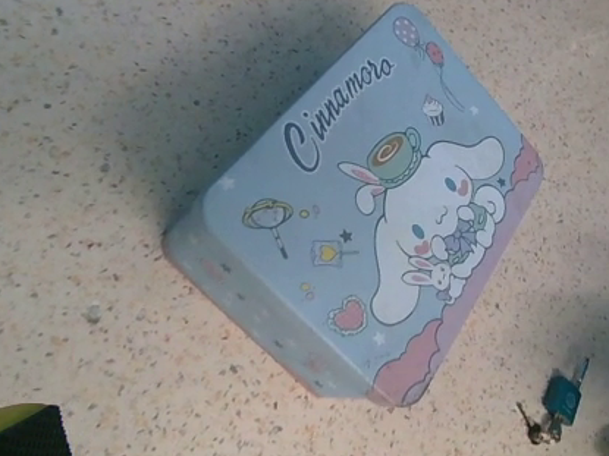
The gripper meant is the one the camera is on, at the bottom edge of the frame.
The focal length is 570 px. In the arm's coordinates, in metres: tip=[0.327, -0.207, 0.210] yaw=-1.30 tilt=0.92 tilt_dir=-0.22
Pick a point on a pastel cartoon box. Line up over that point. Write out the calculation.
Pastel cartoon box: at (351, 241)
Spot straight below the gripper: (114, 413)
Offset right in the image ≈ 0.076 m
Offset up in the image ≈ 0.073 m
Image right, in the arm's axes = (cos(yaw), sin(yaw)) = (cos(-1.30), sin(-1.30)) = (0.267, -0.964)
Image up, in the arm's axes = (-sin(yaw), cos(yaw)) = (0.964, 0.267)
Move = offset right × image right + offset up × image up = 0.076 × (0.267, -0.964) + 0.073 × (0.964, 0.267) = (0.091, -0.054) m
New position = tip + move = (0.327, -0.207) + (0.091, -0.054) = (0.418, -0.261) m
Length of the move = √(0.091² + (-0.054)²) = 0.106 m
Lined up before the move (within 0.02 m)? 0.106 ≥ 0.02, so no
